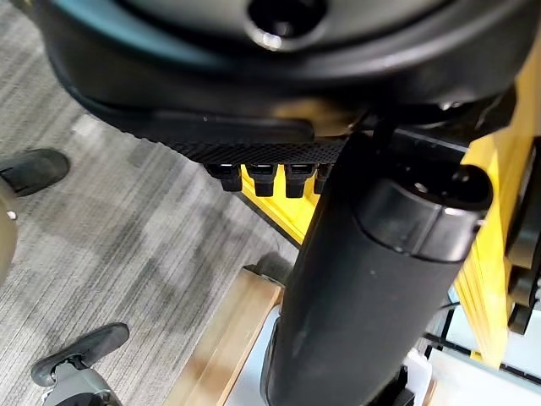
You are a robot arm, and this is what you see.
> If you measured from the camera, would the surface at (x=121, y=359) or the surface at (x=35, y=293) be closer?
the surface at (x=35, y=293)
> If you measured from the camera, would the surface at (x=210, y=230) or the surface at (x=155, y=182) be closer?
the surface at (x=155, y=182)
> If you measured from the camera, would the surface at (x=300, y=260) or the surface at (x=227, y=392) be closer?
the surface at (x=300, y=260)
